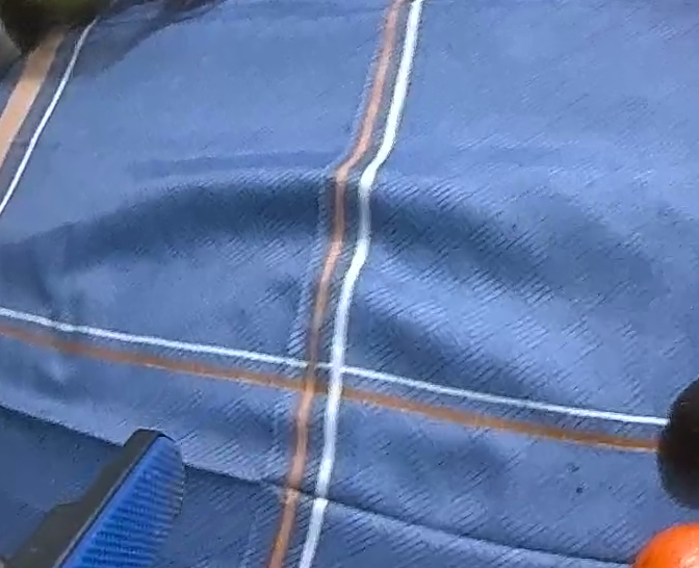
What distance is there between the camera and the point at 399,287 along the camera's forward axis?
0.703ft

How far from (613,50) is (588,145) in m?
0.050

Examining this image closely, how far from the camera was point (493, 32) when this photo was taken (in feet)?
0.814

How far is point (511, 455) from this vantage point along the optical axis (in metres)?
0.184

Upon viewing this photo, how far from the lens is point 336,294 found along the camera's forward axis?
0.220 meters

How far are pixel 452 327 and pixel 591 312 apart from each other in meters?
0.045

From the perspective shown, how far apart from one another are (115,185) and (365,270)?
0.426 feet

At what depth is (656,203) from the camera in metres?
0.195

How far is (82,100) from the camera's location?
1.026 feet

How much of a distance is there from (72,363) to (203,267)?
7.0cm

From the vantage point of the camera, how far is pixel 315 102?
0.261m

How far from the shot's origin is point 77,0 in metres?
0.333

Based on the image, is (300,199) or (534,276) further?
(300,199)

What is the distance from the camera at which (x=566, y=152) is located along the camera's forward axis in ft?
0.702

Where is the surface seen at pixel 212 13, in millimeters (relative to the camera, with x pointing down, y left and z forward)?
(-139, 75, 307)

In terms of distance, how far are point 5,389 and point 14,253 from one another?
67 millimetres

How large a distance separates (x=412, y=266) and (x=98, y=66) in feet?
0.731

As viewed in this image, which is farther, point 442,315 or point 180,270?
point 180,270

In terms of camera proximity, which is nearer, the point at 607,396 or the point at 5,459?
the point at 607,396

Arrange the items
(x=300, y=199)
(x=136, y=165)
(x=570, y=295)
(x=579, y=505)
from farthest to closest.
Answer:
1. (x=136, y=165)
2. (x=300, y=199)
3. (x=570, y=295)
4. (x=579, y=505)

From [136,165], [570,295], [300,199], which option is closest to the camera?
[570,295]

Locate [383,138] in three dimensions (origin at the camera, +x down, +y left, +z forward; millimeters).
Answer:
(-56, -13, 244)

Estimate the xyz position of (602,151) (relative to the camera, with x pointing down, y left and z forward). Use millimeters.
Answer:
(-47, -89, 210)
